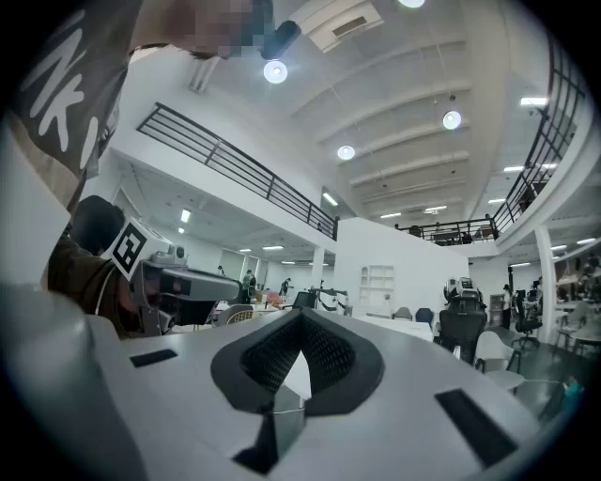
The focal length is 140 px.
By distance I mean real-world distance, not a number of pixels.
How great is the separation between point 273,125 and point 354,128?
2.80m

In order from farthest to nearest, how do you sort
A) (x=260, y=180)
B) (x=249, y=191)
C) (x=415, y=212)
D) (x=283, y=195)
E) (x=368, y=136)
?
(x=415, y=212) > (x=368, y=136) > (x=283, y=195) > (x=260, y=180) > (x=249, y=191)

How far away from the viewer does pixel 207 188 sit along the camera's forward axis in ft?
7.16

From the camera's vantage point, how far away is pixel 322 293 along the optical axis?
3.49m

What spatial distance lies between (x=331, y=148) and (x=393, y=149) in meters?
2.55

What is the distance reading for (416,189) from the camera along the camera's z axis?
5.60m

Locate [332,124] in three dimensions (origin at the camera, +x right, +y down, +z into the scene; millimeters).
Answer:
(1087, -3997, 4084)

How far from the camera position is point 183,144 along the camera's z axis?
6.609 ft

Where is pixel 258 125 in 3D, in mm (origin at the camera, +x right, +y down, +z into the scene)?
(-1227, -3246, 3310)

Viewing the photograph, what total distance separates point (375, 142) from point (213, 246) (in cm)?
827.5

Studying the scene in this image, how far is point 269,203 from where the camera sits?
315.8 cm

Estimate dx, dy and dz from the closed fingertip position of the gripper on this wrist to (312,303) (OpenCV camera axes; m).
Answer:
(0.277, 1.612, 3.326)

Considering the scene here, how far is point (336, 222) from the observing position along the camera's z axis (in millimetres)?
5584

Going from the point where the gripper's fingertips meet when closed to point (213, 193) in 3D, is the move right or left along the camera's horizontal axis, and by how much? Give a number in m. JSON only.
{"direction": "left", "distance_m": 1.592}

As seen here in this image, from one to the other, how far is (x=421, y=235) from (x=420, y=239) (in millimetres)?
2054

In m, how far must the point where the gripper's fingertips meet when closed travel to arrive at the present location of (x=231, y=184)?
2.96

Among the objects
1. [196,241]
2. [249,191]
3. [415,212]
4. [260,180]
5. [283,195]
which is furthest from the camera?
[415,212]

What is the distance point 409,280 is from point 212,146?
5819 mm

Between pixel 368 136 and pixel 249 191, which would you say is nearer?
pixel 249 191

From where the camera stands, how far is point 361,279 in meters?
4.04

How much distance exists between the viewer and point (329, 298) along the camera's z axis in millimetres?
3400

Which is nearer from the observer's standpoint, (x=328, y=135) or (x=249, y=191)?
(x=249, y=191)

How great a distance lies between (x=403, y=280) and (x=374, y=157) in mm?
4873

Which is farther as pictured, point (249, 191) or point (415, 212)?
point (415, 212)

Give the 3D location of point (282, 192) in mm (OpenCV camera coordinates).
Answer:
(-537, -1293, 3766)

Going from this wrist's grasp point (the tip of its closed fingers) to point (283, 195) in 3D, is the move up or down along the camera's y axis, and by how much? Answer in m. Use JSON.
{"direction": "up", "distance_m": 1.192}

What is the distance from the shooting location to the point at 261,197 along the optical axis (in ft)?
9.81
